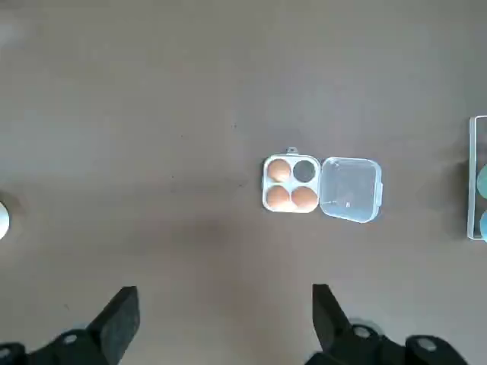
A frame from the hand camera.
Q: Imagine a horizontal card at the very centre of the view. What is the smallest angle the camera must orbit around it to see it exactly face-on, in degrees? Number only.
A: 7
